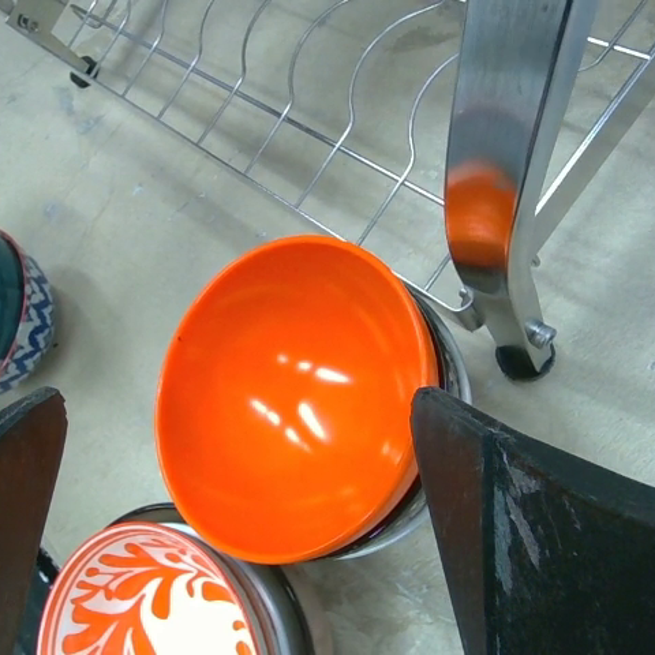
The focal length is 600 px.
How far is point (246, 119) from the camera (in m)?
0.368
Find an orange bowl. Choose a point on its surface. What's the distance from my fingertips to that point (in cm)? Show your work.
Where the fingertips would meet: pixel (238, 398), depth ≈ 15.0 cm
Orange bowl: pixel (299, 360), depth ≈ 23.5 cm
Ahead = object depth - fingertip depth = 23.5 - 15.0 = 8.5 cm
Right of the fingertips ≈ 2.3 cm
Down from the fingertips ≈ -0.6 cm
Total distance = √(ahead² + right² + down²) = √(8.5² + 2.3² + (-0.6)²) = 8.8 cm
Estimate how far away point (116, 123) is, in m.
0.427
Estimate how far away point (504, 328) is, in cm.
20.0
